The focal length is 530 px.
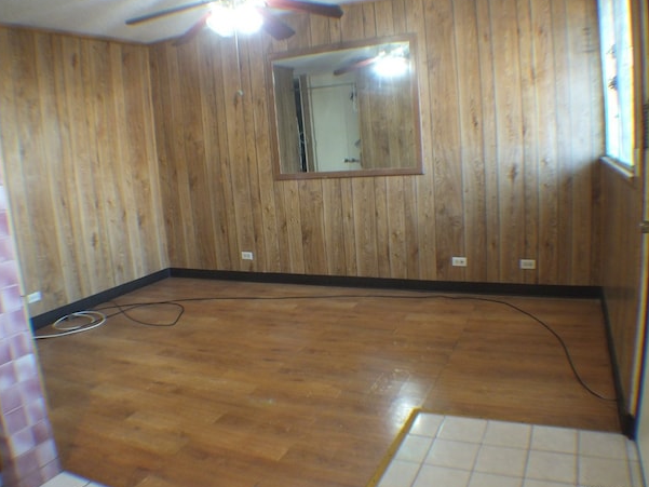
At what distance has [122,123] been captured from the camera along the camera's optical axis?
530 cm

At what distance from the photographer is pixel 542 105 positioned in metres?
4.03

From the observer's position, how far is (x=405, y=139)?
4.49 m

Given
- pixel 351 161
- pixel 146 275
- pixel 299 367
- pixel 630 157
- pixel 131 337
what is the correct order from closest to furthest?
pixel 630 157
pixel 299 367
pixel 131 337
pixel 351 161
pixel 146 275

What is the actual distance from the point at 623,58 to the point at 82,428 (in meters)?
3.27

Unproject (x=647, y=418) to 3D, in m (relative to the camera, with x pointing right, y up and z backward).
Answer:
(1.16, -0.63, -1.90)

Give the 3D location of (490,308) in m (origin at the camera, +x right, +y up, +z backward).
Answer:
(1.27, -0.50, -4.07)

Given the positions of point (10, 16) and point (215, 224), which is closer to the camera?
point (10, 16)

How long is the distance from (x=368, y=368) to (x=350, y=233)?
1931 millimetres

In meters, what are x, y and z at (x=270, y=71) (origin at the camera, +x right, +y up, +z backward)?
(-0.50, 1.58, -4.93)

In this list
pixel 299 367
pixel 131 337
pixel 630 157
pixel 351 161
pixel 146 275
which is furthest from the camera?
pixel 146 275

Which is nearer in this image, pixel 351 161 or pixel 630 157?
pixel 630 157

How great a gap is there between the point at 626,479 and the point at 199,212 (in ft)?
14.9

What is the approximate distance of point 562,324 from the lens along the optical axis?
11.8 ft

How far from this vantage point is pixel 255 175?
520 cm

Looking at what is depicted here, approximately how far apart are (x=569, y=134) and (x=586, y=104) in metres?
0.24

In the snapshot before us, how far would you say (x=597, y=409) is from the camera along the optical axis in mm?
2457

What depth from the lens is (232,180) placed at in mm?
5332

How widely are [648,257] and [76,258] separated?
4.47 meters

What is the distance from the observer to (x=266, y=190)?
17.0 feet

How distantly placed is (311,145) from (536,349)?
8.69 feet

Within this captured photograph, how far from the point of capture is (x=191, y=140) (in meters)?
5.45

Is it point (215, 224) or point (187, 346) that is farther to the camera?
point (215, 224)
